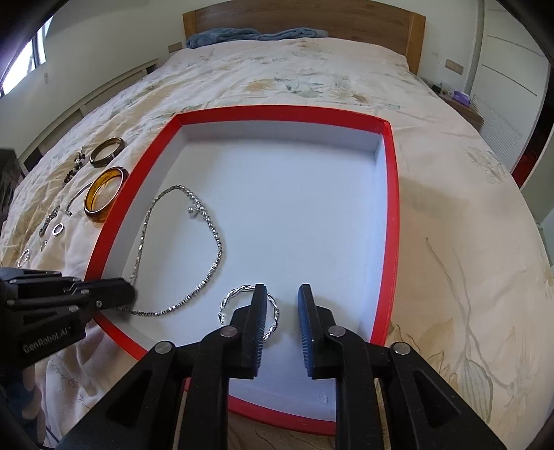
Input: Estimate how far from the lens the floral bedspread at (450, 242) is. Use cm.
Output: The floral bedspread at (450, 242) sits about 13.2 centimeters away.
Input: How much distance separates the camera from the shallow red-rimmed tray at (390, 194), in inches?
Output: Roughly 4.9 inches from the viewpoint.
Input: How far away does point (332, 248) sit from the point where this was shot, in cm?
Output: Roughly 13.7 centimeters.
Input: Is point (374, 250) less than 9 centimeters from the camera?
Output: no
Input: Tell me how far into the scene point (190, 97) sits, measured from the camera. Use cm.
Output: The depth is 35.6 centimeters.
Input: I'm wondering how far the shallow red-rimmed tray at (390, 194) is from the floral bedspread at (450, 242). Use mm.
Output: The distance is about 73 millimeters.
